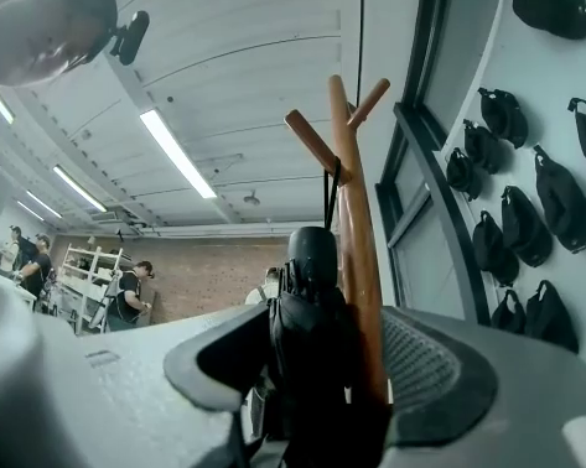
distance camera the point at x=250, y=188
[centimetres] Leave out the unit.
263.8
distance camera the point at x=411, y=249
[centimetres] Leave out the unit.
119.4
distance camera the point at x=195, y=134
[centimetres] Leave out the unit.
178.3
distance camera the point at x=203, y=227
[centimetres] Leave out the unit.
319.2
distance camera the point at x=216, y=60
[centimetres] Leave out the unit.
109.2
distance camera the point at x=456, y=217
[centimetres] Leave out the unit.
60.8
